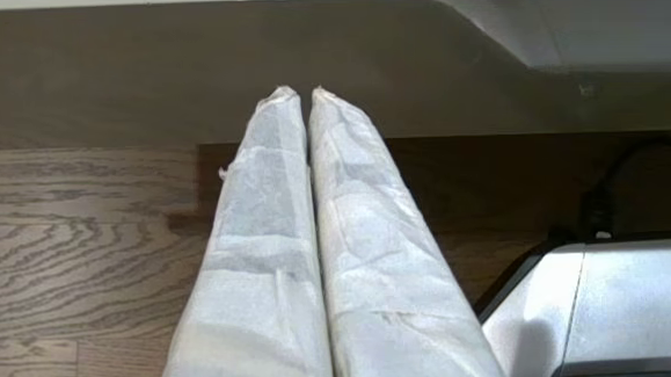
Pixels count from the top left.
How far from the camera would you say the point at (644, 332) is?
617 millimetres.
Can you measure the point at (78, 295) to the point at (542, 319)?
500 millimetres.
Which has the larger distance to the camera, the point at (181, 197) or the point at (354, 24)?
The point at (181, 197).
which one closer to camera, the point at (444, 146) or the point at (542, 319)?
The point at (542, 319).
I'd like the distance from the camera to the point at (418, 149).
879 millimetres.
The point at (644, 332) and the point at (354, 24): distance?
432 millimetres.
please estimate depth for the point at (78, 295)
829 millimetres.
